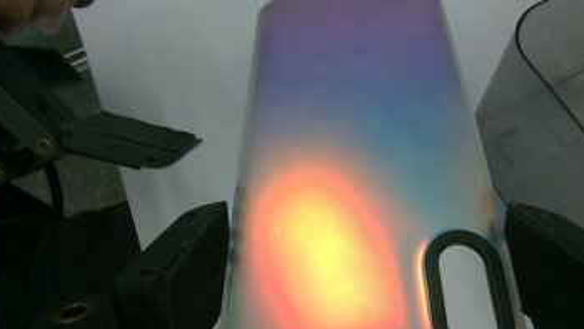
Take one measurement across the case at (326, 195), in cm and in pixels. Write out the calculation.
True span ≈ 6.3 cm
Edges: (236, 195), (488, 195)
Span in the image = 488 - 236 = 252 px
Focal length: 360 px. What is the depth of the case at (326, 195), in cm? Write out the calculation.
Distance from the camera = focal length * true span / span in the image = 360 * 6.3 / 252 = 9.0 cm
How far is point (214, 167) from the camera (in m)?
0.26
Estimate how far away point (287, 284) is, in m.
0.08
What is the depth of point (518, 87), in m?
0.17
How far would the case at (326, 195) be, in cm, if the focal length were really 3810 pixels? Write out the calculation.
Distance from the camera = focal length * true span / span in the image = 3810 * 6.3 / 252 = 95.2 cm
